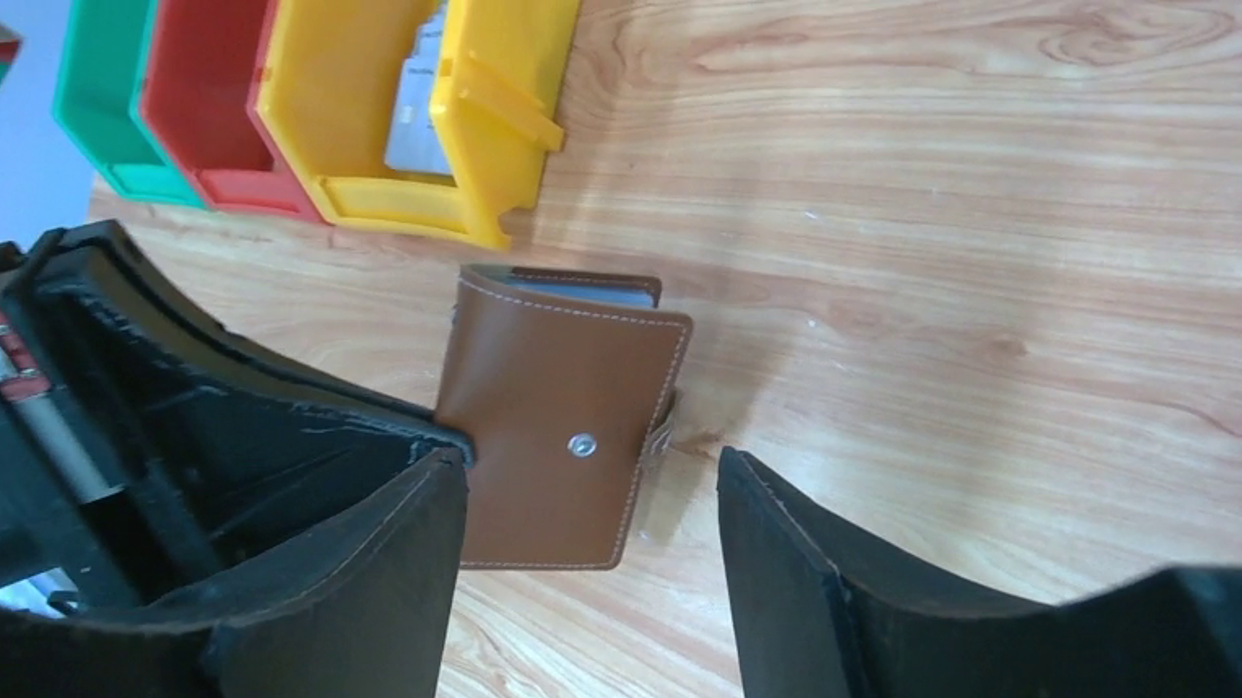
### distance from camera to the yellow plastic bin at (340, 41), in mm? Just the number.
333

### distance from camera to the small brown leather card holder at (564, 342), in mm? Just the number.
216

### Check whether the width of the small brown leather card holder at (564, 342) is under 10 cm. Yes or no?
yes

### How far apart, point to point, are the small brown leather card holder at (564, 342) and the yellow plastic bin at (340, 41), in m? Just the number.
0.222

